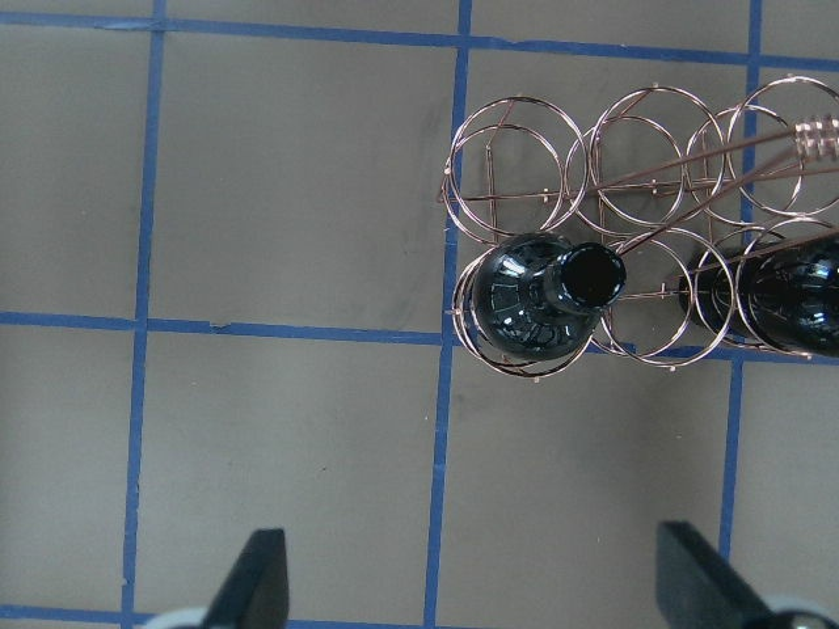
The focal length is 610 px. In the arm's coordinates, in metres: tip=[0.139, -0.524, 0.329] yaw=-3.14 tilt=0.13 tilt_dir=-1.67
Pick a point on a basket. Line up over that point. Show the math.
Basket: pixel (810, 133)
Going straight down, the gripper lands at: (434, 401)
Offset right in the image ~ 0.103 m
Offset up in the image ~ 0.111 m
Image right, in the arm's axes = (cos(yaw), sin(yaw)) = (cos(-3.14), sin(-3.14)) = (-1.000, -0.002)
Image up, in the arm's axes = (-sin(yaw), cos(yaw)) = (0.002, -1.000)
Move = offset right * image right + offset up * image up = 0.103 * (-1.000, -0.002) + 0.111 * (0.002, -1.000) = (-0.103, -0.111) m
Goal = tip + move = (0.139, -0.524) + (-0.103, -0.111) = (0.036, -0.635) m
Length of the move = sqrt((-0.103)**2 + (-0.111)**2) = 0.151 m
Already lined up (within 0.02 m)? 0.151 >= 0.02, so no
